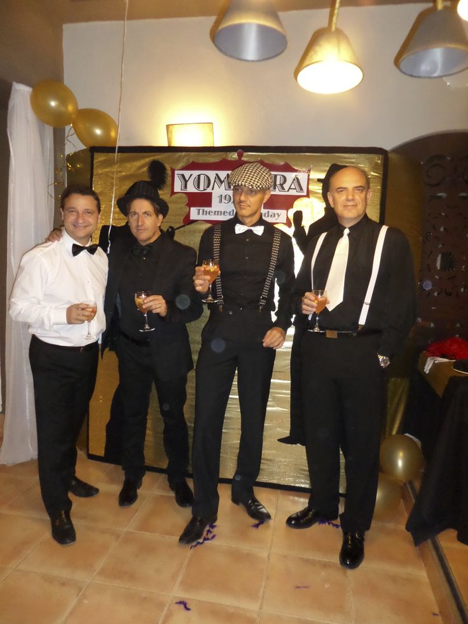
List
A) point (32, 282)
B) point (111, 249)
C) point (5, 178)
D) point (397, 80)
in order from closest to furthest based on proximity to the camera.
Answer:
point (32, 282)
point (111, 249)
point (397, 80)
point (5, 178)

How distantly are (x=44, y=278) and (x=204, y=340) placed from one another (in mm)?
931

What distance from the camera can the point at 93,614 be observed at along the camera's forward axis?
1.84m

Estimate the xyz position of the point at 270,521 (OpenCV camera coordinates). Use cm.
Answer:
(23, 130, 253)

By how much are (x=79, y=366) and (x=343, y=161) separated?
217cm

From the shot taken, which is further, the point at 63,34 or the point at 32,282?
the point at 63,34

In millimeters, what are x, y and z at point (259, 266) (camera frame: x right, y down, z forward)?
(143, -258, 2326)

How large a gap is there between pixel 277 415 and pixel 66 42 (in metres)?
3.55

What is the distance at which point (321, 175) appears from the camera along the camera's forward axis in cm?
286

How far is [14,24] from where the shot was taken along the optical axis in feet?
9.82

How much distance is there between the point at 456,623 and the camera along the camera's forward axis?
5.70ft

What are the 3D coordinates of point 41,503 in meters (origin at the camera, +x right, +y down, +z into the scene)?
(-1.26, 1.25, 2.66)

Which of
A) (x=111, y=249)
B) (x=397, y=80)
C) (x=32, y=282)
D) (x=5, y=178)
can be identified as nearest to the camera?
(x=32, y=282)

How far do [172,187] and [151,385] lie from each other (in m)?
1.45

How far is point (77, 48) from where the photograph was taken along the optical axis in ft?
11.4

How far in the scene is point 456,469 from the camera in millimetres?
2012

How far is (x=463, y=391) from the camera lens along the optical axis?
2.01m

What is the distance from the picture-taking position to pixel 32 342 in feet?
7.47

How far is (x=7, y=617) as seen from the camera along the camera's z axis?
1.80 m

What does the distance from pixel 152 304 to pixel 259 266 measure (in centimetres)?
63

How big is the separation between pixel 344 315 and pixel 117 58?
9.76 feet

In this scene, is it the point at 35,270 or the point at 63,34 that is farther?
the point at 63,34

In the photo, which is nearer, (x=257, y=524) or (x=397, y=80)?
(x=257, y=524)
